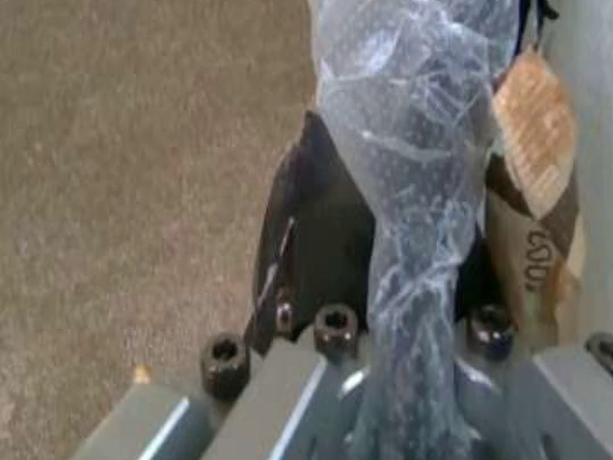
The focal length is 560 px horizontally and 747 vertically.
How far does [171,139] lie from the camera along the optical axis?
52.2 centimetres

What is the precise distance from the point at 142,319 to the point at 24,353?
0.278ft

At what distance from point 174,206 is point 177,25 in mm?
170

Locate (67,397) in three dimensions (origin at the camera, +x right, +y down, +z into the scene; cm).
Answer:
(-17.3, 9.1, 41.1)

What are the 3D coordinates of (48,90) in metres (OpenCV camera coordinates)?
(-0.237, -0.096, 0.513)

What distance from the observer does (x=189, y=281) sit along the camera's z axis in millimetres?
469

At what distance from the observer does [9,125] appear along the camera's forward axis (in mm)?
489

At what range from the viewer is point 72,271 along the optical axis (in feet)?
1.48

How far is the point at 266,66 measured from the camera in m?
0.59

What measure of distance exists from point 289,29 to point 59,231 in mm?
294

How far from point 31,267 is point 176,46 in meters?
0.22

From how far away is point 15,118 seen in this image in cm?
49.3

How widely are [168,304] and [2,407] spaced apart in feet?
0.41

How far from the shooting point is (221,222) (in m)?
0.50

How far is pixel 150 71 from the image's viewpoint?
54.9 cm

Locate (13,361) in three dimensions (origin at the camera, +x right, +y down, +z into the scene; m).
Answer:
(-0.213, 0.071, 0.413)

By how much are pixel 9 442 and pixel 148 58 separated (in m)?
0.29

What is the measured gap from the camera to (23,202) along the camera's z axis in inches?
18.24
